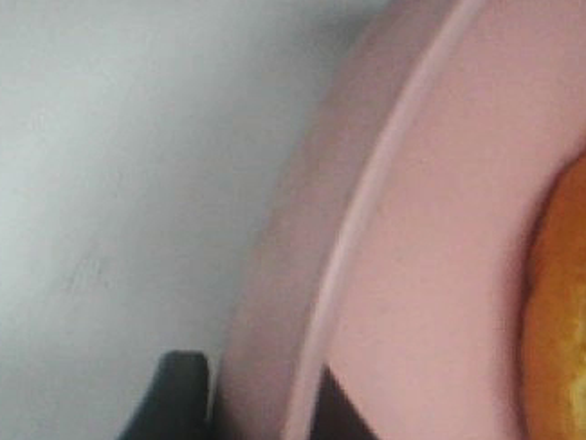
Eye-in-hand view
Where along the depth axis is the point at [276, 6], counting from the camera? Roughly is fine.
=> Close to 21cm.
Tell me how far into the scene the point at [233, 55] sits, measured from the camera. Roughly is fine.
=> The camera is 21cm from the point at [233, 55].
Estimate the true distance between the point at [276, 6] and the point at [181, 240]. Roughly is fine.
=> Around 6cm.
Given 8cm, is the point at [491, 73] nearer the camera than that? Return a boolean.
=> false
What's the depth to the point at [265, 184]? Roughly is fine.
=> Somewhere near 22cm.
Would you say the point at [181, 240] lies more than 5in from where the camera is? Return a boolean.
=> true
